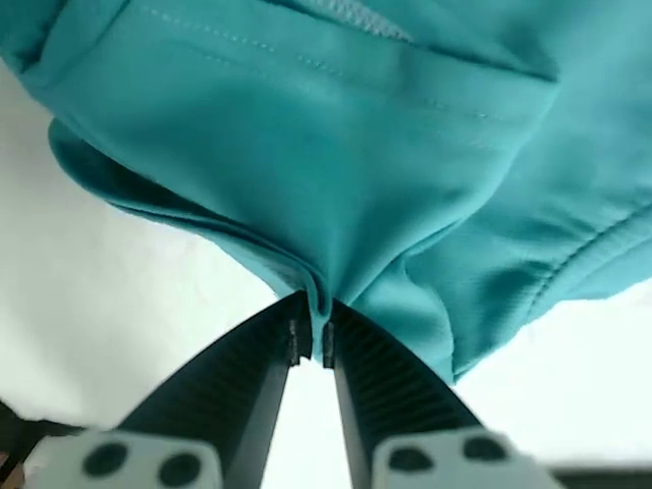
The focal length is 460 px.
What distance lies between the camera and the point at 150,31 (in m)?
0.12

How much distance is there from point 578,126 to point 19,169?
0.582 ft

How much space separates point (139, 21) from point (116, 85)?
0.73 inches

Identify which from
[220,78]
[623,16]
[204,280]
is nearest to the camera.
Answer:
[623,16]

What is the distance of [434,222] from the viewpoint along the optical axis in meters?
0.13

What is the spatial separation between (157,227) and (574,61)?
0.456 ft

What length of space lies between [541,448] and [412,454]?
6.75 inches

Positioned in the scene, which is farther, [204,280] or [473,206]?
[204,280]

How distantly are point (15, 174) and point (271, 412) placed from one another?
128mm

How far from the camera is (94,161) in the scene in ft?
0.47

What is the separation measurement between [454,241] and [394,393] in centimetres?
6.3

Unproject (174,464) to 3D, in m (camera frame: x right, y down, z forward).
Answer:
(-0.025, 0.033, 0.070)

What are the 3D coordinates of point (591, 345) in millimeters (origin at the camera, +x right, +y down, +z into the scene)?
(96, 38, 174)

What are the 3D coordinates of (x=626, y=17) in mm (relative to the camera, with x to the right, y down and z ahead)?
(66, -52, 104)

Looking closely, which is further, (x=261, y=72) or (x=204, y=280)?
(x=204, y=280)

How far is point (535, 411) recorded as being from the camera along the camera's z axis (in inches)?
7.79

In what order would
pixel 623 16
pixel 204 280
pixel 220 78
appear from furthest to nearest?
1. pixel 204 280
2. pixel 220 78
3. pixel 623 16

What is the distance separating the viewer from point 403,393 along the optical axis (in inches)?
3.73

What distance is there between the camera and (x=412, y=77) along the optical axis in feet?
0.39

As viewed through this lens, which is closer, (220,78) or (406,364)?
(406,364)

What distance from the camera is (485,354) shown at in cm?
15.7

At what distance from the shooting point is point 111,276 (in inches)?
7.18

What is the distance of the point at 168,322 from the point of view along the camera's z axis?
19.3 centimetres
